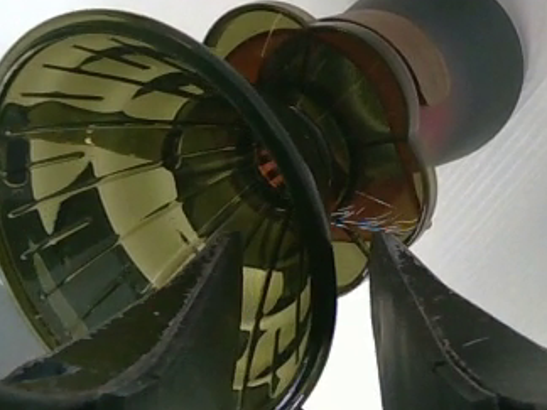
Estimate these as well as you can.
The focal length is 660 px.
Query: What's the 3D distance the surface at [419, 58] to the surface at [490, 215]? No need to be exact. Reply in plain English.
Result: Around 13cm, point to point.
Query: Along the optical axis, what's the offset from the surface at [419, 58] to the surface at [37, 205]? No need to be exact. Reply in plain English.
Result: -3cm.
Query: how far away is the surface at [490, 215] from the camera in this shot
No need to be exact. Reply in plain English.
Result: Around 32cm.
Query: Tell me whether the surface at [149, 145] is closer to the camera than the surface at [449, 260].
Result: yes
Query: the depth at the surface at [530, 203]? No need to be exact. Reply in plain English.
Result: Somewhere near 31cm.
